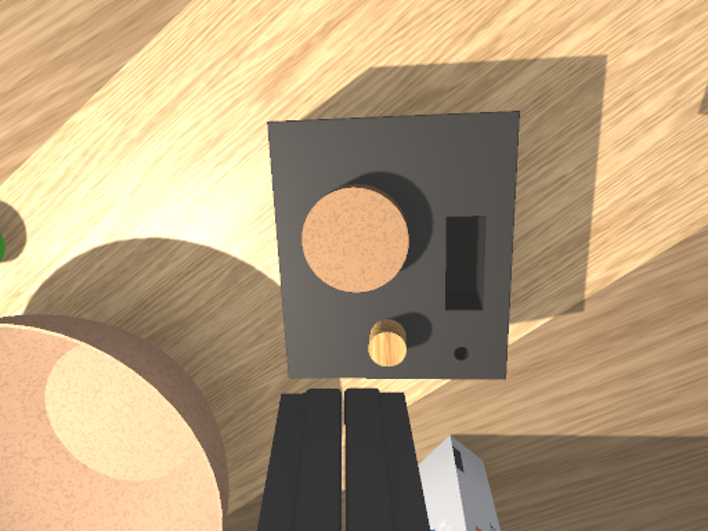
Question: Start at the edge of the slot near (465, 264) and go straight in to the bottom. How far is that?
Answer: 2.5 cm.

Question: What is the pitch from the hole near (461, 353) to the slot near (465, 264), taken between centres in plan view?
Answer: 4.6 cm.

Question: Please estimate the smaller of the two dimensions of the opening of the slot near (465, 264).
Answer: 1.8 cm.

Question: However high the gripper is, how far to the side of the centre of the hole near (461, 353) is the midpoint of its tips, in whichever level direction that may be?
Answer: 6.3 cm.

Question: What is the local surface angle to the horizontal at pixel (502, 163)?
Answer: 0°.

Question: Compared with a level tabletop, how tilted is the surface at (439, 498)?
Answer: 90°.

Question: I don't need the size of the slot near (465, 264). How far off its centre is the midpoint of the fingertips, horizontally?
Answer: 4.5 cm.

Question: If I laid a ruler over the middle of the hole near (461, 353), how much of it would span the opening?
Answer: 0.7 cm.

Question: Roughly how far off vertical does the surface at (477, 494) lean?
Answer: 0°.

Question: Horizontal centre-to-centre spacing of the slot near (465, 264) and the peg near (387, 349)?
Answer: 5.2 cm.

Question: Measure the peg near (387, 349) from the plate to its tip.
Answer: 1.6 cm.

